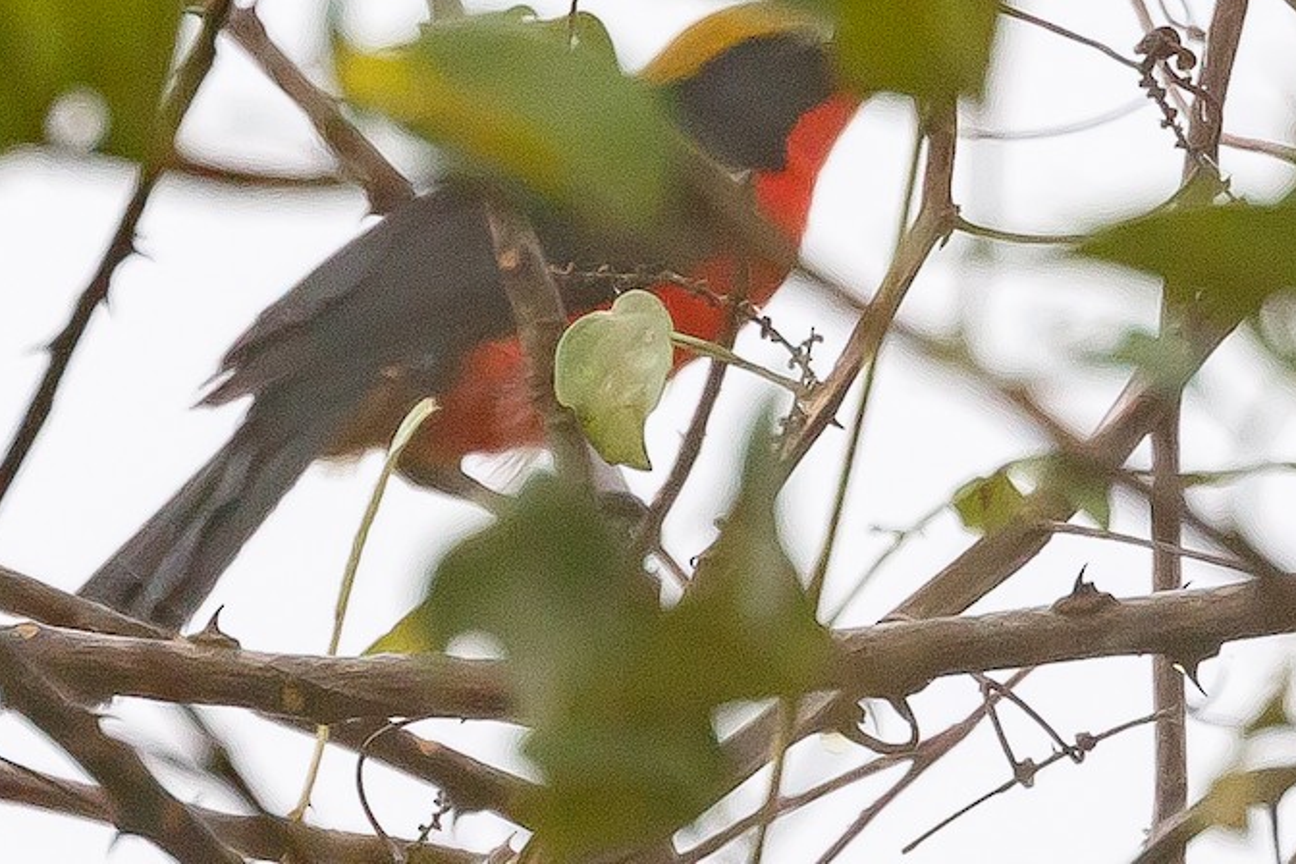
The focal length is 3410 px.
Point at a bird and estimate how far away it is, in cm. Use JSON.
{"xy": [463, 315], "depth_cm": 74.9}
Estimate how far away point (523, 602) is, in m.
0.330
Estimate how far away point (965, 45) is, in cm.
33.1
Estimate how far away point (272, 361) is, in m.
0.731
